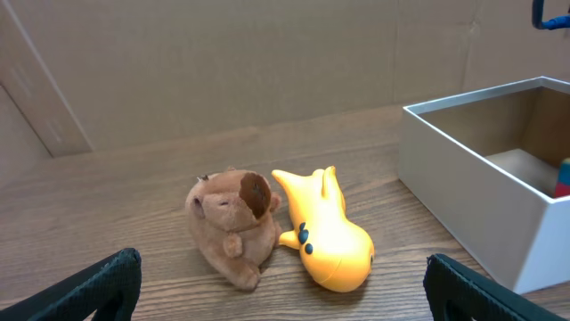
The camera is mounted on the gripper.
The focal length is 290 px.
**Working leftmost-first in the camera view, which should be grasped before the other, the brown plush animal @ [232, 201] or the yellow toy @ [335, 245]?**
The brown plush animal

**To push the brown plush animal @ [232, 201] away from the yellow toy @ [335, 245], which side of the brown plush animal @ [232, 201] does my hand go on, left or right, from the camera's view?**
Right

